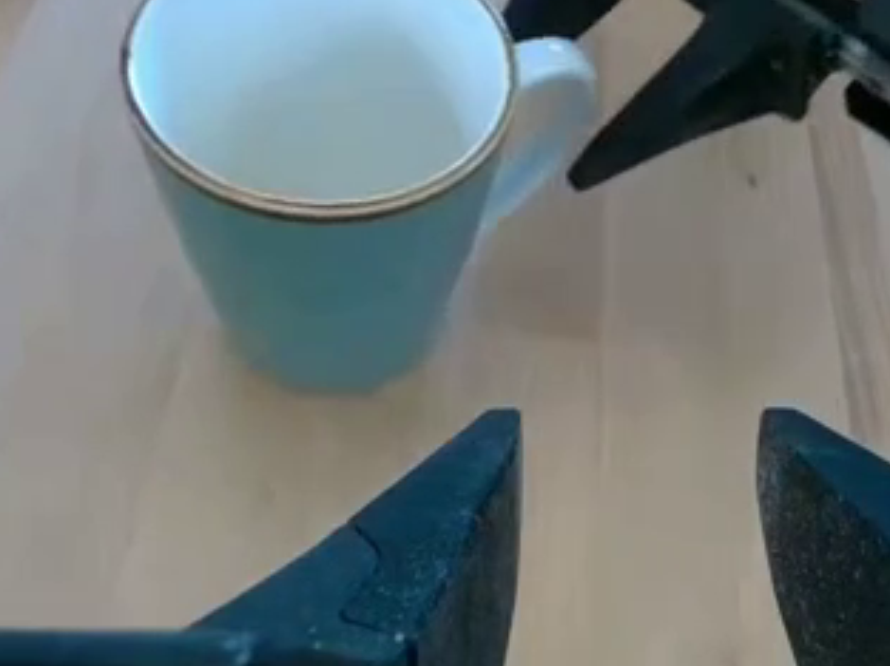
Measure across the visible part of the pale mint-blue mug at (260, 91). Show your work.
True size ≈ 10.1 cm
Opposite edges: (142, 4), (469, 246)
Apparent size = √((469 - 142)² + (246 - 4)²) = 407 px
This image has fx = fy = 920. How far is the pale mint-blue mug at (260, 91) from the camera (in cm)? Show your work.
Distance from the camera = focal length × true size / apparent size = 920 × 10.1 / 407 = 22.8 cm
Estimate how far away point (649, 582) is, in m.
0.301
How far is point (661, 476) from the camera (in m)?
0.320
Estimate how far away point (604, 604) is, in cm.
29.4
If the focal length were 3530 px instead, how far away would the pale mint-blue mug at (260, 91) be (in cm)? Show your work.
Distance from the camera = focal length × true size / apparent size = 3530 × 10.1 / 407 = 87.6 cm
